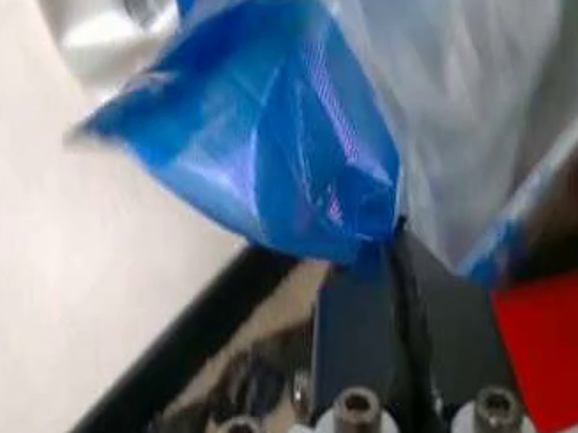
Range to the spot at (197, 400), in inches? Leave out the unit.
20.6
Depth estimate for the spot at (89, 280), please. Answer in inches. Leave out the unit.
19.2
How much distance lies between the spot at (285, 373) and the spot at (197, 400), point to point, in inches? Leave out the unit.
3.4
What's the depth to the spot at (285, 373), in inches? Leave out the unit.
19.7
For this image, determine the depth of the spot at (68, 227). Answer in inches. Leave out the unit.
18.6
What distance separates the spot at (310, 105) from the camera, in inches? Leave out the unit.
4.7
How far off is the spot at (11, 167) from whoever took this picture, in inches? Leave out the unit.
17.6
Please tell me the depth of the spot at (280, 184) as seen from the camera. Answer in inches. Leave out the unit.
4.7
